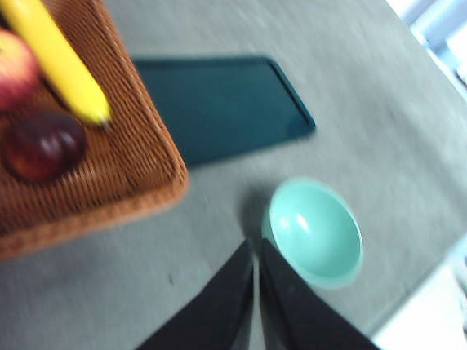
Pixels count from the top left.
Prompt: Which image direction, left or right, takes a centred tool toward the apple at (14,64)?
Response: left

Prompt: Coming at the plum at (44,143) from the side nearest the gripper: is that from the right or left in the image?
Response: right

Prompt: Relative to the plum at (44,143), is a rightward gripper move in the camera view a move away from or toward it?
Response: away from

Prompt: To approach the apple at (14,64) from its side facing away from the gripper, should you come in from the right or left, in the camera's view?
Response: left

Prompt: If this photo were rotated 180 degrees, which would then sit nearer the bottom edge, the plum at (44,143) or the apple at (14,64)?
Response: the apple

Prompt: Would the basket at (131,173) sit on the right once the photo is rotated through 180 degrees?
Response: yes

